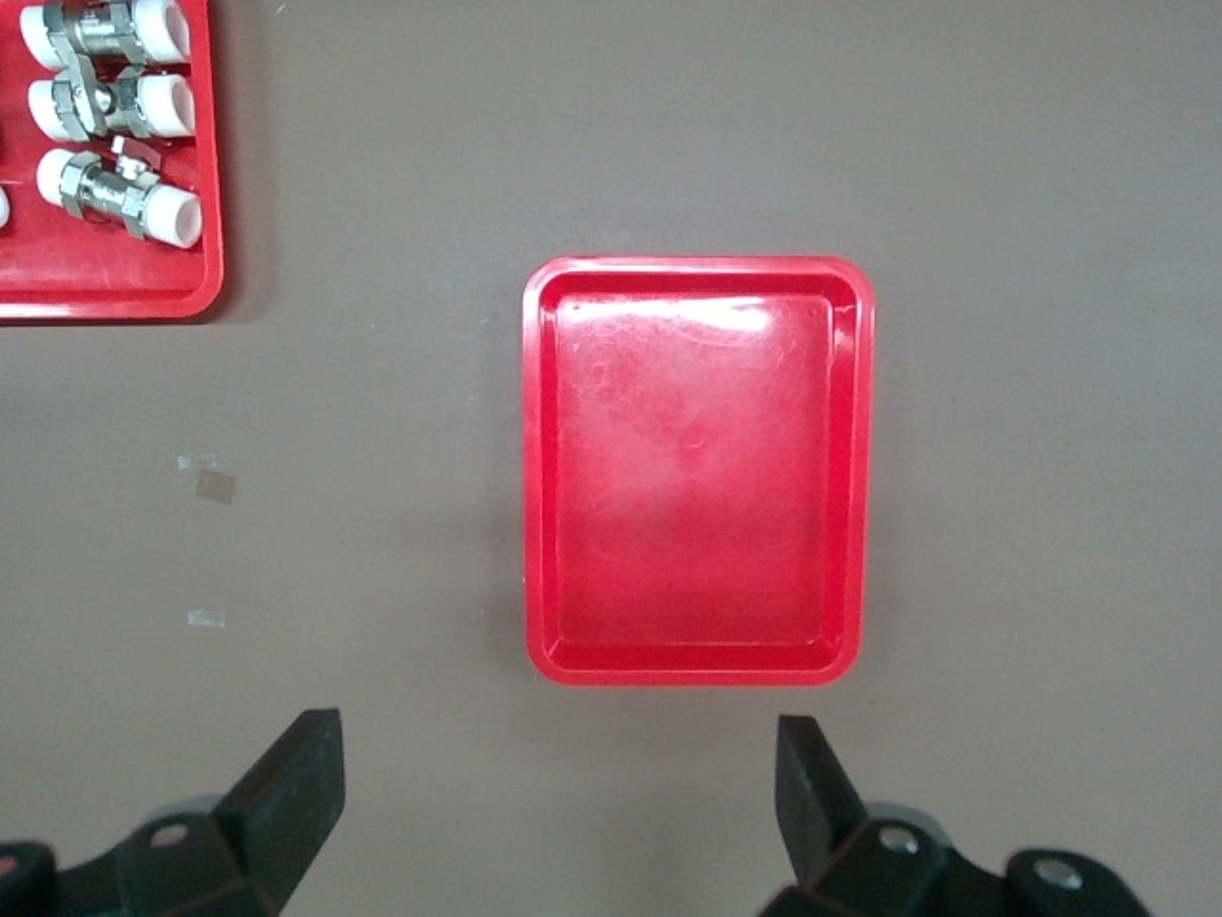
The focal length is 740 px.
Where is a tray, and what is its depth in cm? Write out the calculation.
Location: (697, 415)
Endpoints: (697, 258), (697, 682)
Size in the image = 682 - 258 = 424 px
Actual size ≈ 32.7 cm
Depth = focal length · actual size / size in the image = 740 · 32.7 / 424 = 57.1 cm
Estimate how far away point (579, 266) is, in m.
0.546
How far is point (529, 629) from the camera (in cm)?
58.2
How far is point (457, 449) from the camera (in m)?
0.592
